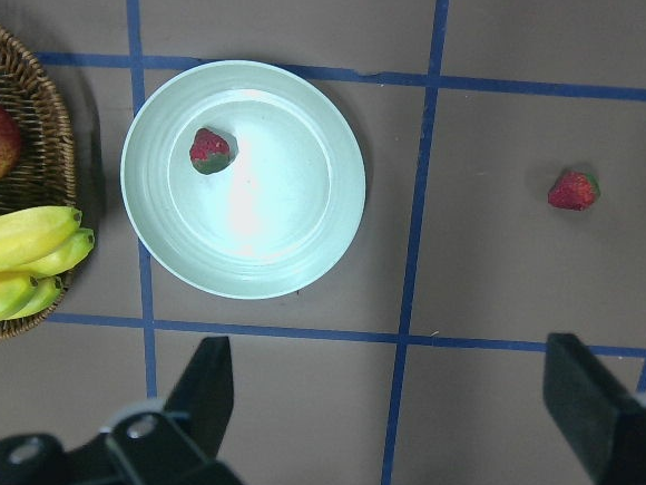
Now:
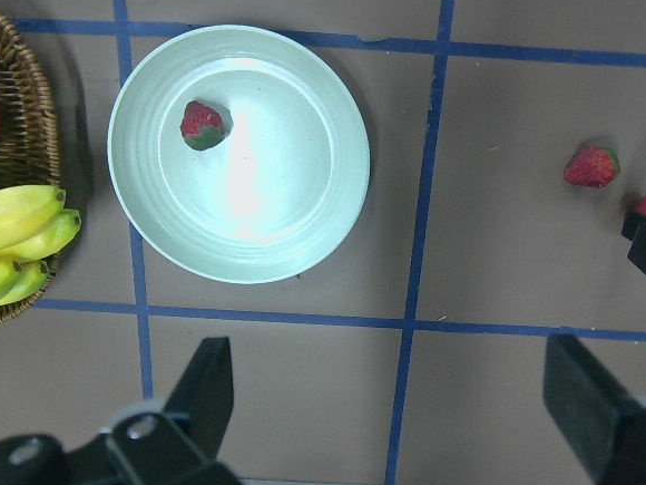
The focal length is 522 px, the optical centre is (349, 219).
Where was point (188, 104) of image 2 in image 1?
[198, 131]
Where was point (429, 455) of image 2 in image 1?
[422, 466]
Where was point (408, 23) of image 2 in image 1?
[401, 59]
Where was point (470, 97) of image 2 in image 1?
[459, 126]
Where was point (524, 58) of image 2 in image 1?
[509, 90]
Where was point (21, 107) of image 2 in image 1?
[40, 133]
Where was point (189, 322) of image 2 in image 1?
[194, 336]
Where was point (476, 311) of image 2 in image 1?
[466, 327]
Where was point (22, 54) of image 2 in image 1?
[45, 85]
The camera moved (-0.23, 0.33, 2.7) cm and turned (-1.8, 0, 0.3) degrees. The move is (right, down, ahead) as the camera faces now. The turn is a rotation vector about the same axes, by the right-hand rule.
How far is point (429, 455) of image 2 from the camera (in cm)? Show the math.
In image 1: (422, 466)
Lens distortion: small
Corrected for the turn = (422, 466) rotated by (1.8, 0, -0.3) degrees = (422, 446)
Shift in y = 446 − 455 = -9 px, too small to triangulate
Depth ≈ 52.0 cm
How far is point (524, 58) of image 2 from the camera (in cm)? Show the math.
In image 1: (509, 90)
Lens distortion: small
Corrected for the turn = (509, 90) rotated by (1.8, 0, -0.3) degrees = (510, 72)
Shift in x = 510 − 524 = -14 px
Pixels from centre = 510 − 349 = 161 px
Depth = (focal length × move right − pixels from centre × move ahead) ÷ shift = (522 × (-0.23) − 161 × 2.7) ÷ (-14) = (-120.06 − 434.7) ÷ (-14) = -554.76 ÷ (-14) = 39.6 cm
